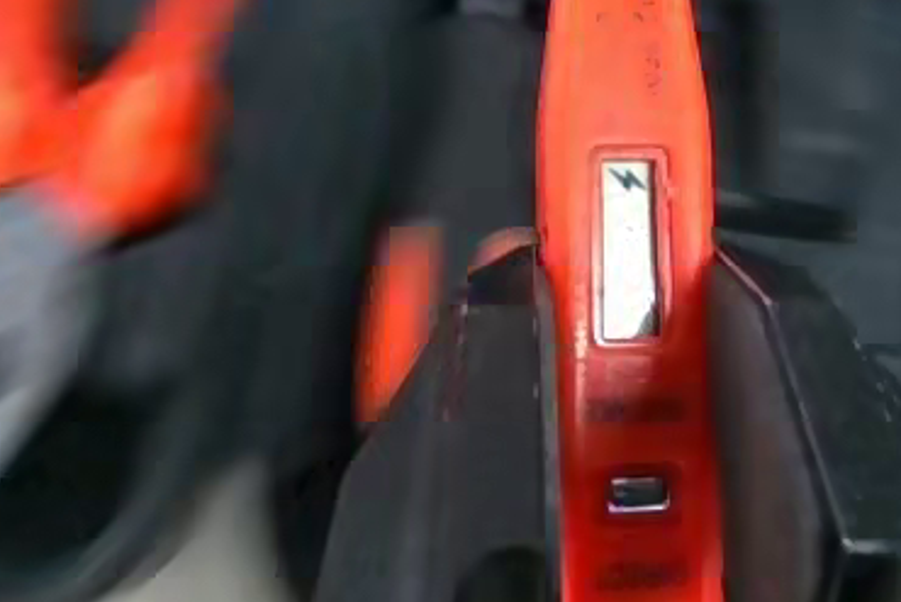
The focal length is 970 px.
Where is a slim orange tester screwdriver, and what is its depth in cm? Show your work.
Pixel: (619, 203)
Edge pixels: (538, 186), (711, 181)
Span in pixels = sqrt((711 - 538)^2 + (186 - 181)^2) = 173 px
Actual span: about 1.7 cm
Depth = focal length * actual span / span in pixels = 970 * 1.7 / 173 = 9.5 cm
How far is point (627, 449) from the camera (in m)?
0.089
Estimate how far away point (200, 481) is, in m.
0.132
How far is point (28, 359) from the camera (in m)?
0.136
